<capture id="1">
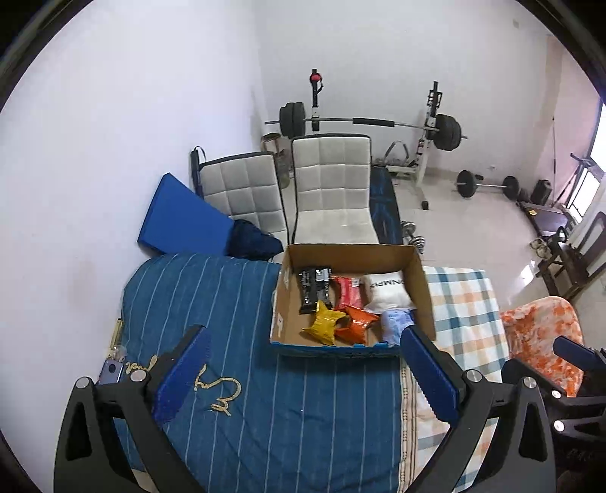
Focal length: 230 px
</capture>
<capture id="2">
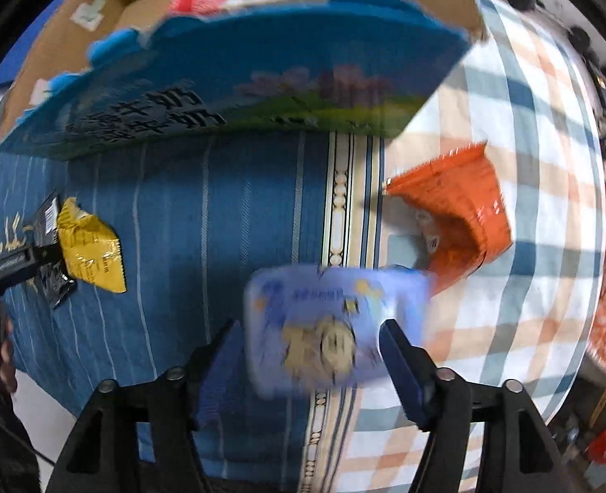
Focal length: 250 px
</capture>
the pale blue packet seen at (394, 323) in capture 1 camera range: 456 millimetres
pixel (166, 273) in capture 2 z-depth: 187 millimetres
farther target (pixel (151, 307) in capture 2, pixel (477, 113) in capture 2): pixel (151, 307) in capture 2
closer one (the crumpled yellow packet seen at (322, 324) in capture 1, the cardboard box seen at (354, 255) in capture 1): the crumpled yellow packet
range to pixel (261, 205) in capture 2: 175 millimetres
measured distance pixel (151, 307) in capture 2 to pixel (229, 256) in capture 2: 93 millimetres
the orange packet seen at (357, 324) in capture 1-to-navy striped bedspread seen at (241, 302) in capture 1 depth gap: 94 millimetres
